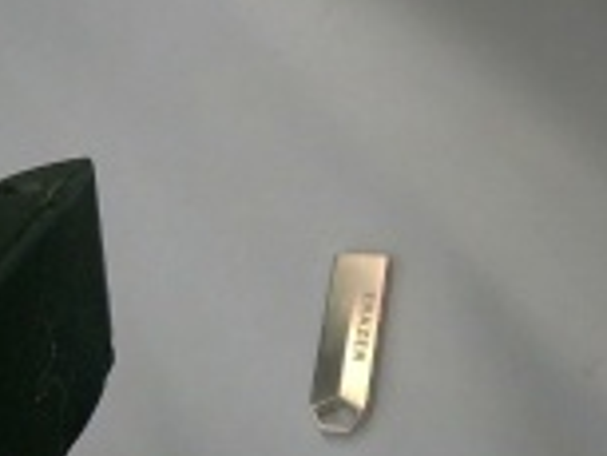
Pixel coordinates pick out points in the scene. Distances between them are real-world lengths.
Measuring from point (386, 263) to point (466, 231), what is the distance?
1.9 centimetres

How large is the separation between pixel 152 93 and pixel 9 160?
0.141 ft

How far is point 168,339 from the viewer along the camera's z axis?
0.197 m

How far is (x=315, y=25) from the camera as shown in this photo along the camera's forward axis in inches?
8.83

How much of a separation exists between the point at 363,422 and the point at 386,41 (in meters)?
0.096

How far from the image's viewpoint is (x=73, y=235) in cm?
9.1

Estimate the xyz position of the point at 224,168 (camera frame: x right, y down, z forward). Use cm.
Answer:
(-1.9, -1.5, 21.3)

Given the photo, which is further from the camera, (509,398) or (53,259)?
(509,398)

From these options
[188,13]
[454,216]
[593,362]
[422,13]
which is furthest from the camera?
[188,13]

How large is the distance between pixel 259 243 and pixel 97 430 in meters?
0.055

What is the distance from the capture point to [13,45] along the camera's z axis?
255mm

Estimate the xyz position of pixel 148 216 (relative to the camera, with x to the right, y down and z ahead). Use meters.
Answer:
(-0.037, -0.003, 0.214)

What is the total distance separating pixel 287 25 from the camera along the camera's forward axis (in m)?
0.227

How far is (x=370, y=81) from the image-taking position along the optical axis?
0.211 meters

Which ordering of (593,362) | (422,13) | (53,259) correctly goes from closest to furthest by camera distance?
(53,259) < (593,362) < (422,13)

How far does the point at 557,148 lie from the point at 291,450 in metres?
0.087

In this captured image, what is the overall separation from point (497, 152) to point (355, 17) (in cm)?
5.6

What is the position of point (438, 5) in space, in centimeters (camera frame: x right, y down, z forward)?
(3.4, -5.6, 21.5)

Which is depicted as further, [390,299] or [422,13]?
[422,13]

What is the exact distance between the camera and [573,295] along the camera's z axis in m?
0.173

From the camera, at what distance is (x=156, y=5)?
9.65 inches

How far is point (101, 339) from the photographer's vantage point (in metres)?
0.099

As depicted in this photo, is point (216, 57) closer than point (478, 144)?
No
